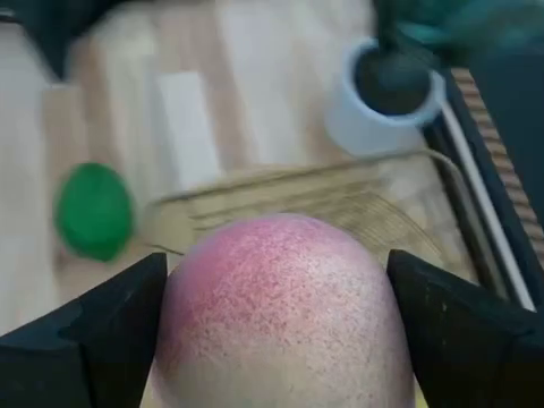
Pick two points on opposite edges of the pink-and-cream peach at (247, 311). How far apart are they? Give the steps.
Real span ≈ 5.9 cm
Edges: (162, 311), (398, 311)
Span in the image = 398 - 162 = 236 px
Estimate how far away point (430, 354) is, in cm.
8.1
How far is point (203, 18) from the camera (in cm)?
42.1
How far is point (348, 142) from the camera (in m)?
0.37
